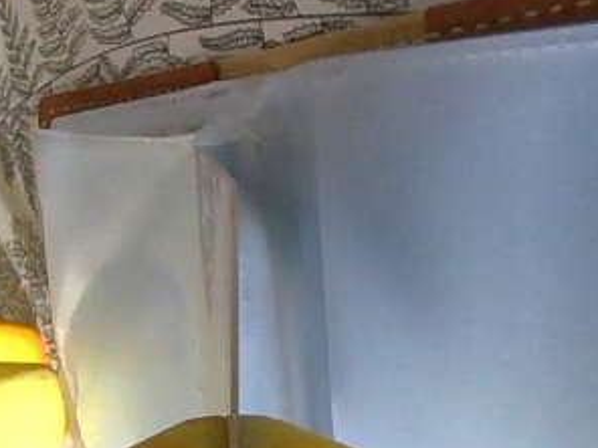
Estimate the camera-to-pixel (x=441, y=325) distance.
104mm
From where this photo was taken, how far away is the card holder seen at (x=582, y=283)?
89mm
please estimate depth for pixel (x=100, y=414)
163mm
